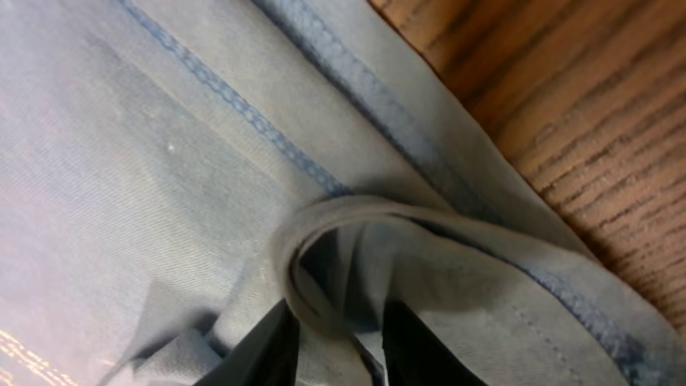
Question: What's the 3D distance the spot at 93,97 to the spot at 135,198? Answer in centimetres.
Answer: 3.0 centimetres.

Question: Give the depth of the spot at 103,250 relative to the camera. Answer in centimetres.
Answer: 11.9 centimetres.

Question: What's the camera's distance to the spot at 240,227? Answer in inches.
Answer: 3.7 inches.

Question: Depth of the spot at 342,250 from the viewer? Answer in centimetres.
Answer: 8.5 centimetres.

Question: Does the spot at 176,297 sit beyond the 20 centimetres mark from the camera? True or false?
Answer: False.

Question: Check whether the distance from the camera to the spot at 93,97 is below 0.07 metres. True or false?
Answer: False.

